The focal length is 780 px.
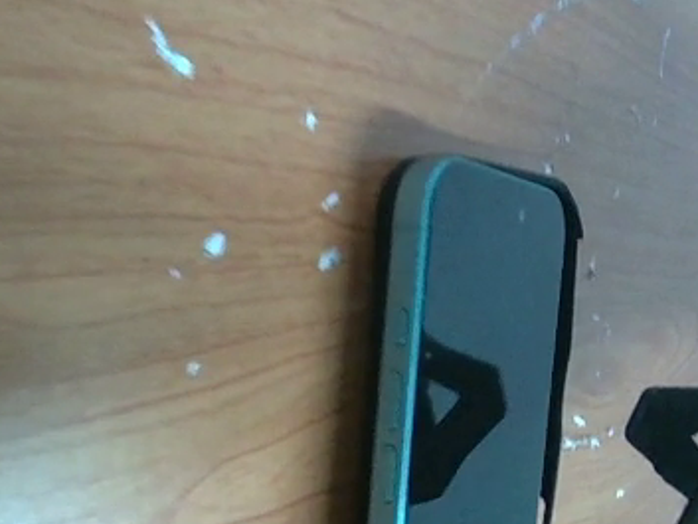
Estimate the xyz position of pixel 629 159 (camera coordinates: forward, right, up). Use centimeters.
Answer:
(27.8, 9.7, 3.5)

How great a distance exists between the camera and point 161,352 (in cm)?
12.5

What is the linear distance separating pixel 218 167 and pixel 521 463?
11.3cm

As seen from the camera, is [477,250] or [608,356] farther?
[608,356]

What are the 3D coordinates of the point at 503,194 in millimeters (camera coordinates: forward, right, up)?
(176, 34, 14)

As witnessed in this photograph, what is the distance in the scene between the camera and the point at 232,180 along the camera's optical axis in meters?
0.14

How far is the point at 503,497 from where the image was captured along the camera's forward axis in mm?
189

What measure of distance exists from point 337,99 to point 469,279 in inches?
1.86

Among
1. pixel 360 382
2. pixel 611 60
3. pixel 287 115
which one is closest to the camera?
pixel 287 115

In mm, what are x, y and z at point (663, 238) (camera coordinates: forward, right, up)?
(312, 123, 9)

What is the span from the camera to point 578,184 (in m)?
0.25

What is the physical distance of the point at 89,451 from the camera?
0.12 meters

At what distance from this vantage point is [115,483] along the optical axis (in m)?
0.12

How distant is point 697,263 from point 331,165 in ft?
0.82

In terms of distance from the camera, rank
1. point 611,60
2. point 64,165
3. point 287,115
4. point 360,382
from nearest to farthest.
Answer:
point 64,165, point 287,115, point 360,382, point 611,60

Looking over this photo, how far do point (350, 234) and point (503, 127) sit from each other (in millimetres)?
67

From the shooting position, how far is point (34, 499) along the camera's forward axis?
108mm

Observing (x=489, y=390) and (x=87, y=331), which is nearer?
(x=87, y=331)

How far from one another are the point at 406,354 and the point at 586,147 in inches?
4.88

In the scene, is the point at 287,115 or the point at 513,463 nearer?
the point at 287,115

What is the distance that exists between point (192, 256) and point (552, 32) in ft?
0.46

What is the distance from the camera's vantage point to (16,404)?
105 mm

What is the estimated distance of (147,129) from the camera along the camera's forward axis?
0.397 ft
